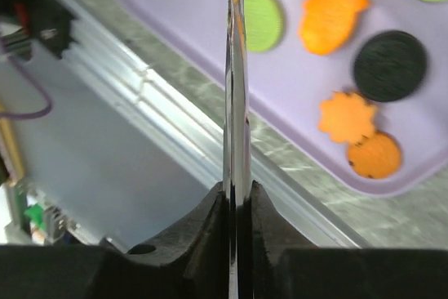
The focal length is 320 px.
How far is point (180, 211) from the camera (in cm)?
44.7
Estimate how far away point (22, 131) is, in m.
0.564
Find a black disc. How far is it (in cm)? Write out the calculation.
Pixel: (390, 64)
Edge pixels: (390, 30), (390, 101)
Size in the image = 101 − 30 = 71 px
True size ≈ 4.4 cm
Depth = focal length × true size ÷ size in the image = 320 × 4.4 ÷ 71 = 19.8 cm
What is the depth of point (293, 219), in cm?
34.5
